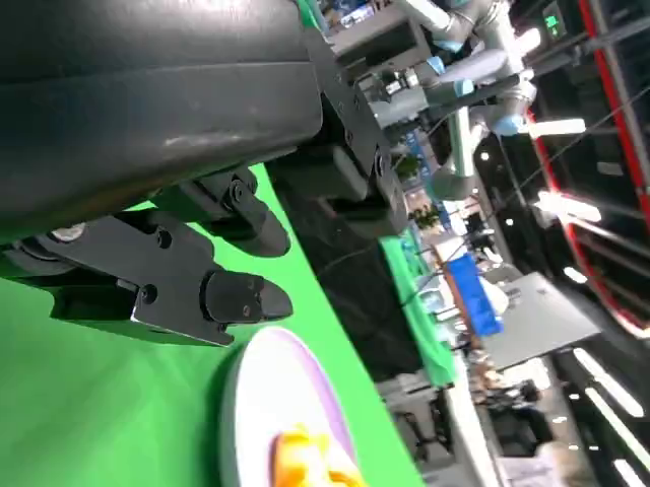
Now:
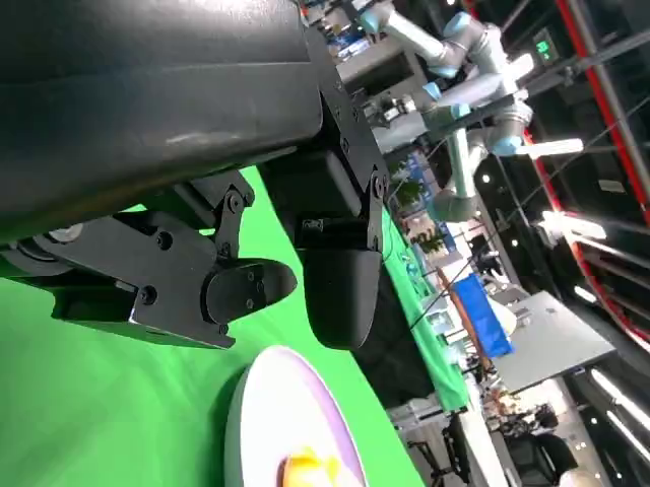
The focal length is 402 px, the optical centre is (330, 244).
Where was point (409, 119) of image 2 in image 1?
[411, 94]
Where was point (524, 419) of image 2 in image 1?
[508, 393]
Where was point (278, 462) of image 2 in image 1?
[271, 438]
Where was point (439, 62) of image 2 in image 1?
[444, 35]
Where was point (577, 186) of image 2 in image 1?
[575, 167]
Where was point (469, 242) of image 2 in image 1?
[465, 220]
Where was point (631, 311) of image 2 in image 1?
[619, 294]
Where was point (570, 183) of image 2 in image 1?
[569, 164]
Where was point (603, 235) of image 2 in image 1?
[598, 218]
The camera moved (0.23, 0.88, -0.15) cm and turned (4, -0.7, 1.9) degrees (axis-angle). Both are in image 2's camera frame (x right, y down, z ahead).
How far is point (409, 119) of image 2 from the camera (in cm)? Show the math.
Match in image 1: (411, 94)
Lens distortion: small
With the camera's turn undone = (411, 94) rotated by (-4, 0.7, -1.9) degrees = (410, 122)
Shift in y = 122 - 119 = 3 px, too small to triangulate
Depth ≈ 159.0 cm
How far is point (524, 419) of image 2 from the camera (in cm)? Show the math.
Match in image 1: (508, 393)
Lens distortion: small
With the camera's turn undone = (508, 393) rotated by (-4, 0.7, -1.9) degrees = (525, 420)
Shift in x = 525 - 524 = 1 px, too small to triangulate
Depth ≈ 418.5 cm
